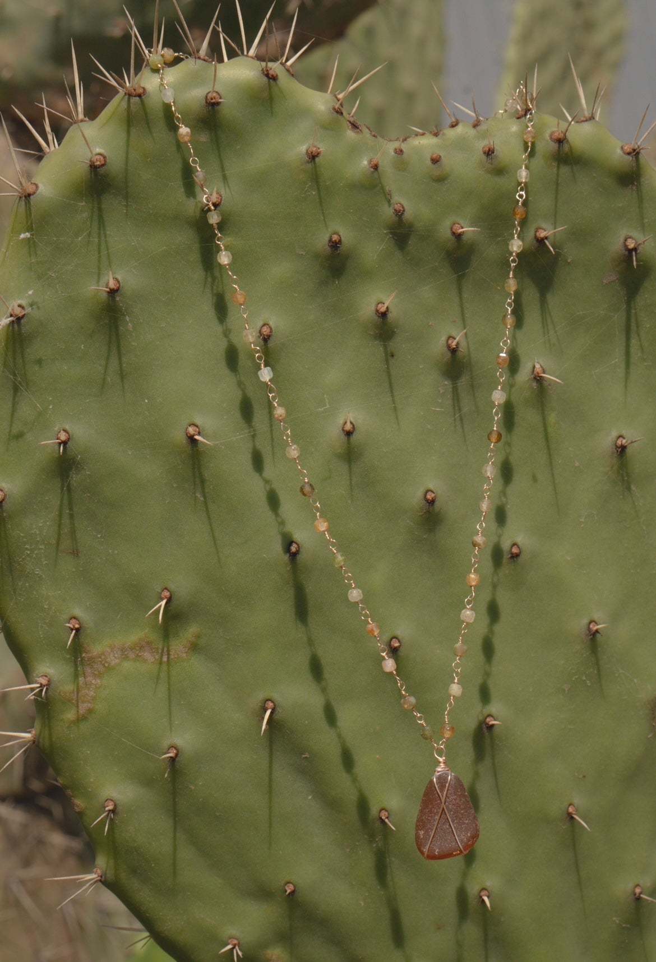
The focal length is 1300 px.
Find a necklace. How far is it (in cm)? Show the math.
Position in the image: (443, 788)
Edge pixels: (183, 55), (466, 851)
Apparent size = √((466 − 183)² + (851 − 55)²) = 845 px
Physical size ≈ 25.0 cm
Distance from the camera = focal length × physical size ÷ apparent size = 1300 × 25.0 ÷ 845 = 38.5 cm
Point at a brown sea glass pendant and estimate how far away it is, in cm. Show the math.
Position in the image: (446, 818)
Edge pixels: (446, 765), (446, 857)
Apparent size = 857 − 765 = 92 px
Physical size ≈ 2.7 cm
Distance from the camera = focal length × physical size ÷ apparent size = 1300 × 2.7 ÷ 92 = 38.2 cm
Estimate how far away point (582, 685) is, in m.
0.40
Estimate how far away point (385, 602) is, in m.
0.40
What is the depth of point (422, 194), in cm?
39.4
